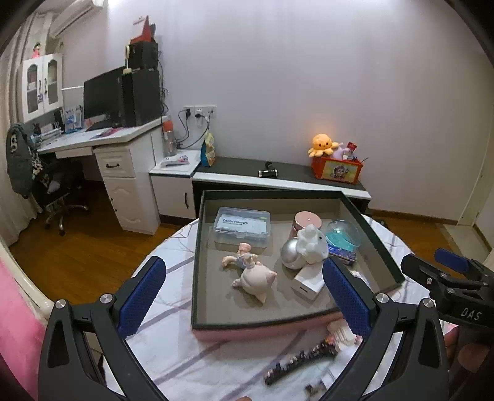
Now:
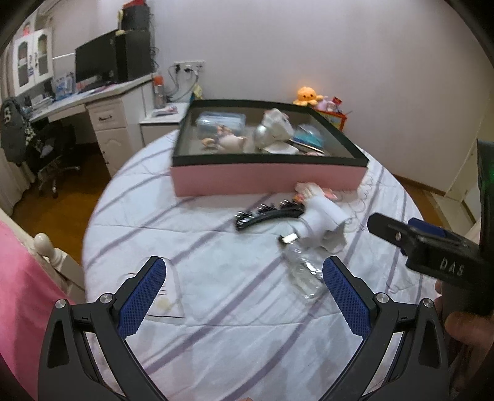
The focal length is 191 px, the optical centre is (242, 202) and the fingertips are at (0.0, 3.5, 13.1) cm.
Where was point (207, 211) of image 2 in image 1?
[234, 363]
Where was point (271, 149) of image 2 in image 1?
[303, 277]
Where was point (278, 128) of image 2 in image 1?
[315, 256]
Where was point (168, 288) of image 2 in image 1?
out of view
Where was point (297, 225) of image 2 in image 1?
[325, 377]
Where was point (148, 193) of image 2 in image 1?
[167, 335]
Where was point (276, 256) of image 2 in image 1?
out of view
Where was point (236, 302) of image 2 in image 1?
out of view
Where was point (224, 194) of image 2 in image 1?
[252, 340]
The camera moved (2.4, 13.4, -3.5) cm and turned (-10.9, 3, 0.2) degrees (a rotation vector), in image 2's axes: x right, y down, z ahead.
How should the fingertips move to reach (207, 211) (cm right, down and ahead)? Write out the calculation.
In image 1: (234, 363)
Lens distortion: too large to triangulate
Depth by eye ≈ 21.8 cm
Right of the camera = (x - centre x) * depth / focal length = (207 - 242) * 21.8 / 191 = -4.0 cm
Down from the camera = (y - centre y) * depth / focal length = (211 - 202) * 21.8 / 191 = 1.0 cm
Offset = (right, down, depth) - fingertips = (-4.0, 1.0, 21.8) - (0.0, 3.5, 13.1) = (-4.0, -2.5, 8.7) cm
Would the fingertips close on that exact spot? no
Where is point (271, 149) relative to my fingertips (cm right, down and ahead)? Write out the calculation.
In image 1: (303, 277)
Lens distortion: too large to triangulate
Depth by eye ≈ 28.0 cm
Right of the camera ≈ 4.4 cm
Down from the camera ≈ -8.1 cm
Offset = (right, down, depth) - fingertips = (4.4, -8.1, 28.0) - (0.0, 3.5, 13.1) = (4.4, -11.6, 14.9) cm
Would the fingertips close on that exact spot? no
